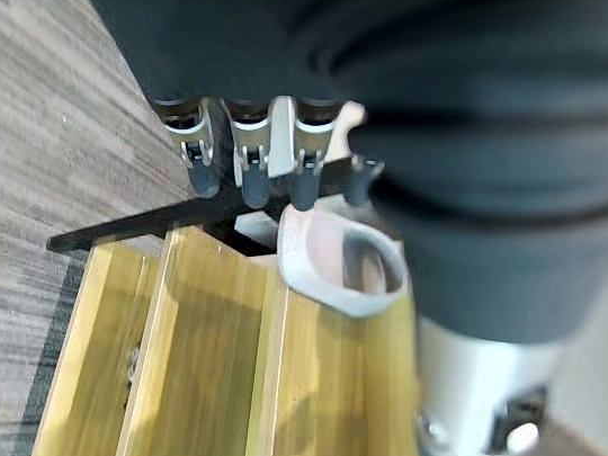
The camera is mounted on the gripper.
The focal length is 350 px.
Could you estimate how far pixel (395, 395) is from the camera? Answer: Somewhere near 41.6 cm.
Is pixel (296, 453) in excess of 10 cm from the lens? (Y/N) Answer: Y.
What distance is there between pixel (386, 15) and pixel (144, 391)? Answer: Around 42.3 cm, point to point.
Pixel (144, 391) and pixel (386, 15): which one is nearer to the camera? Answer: Pixel (386, 15) is closest.
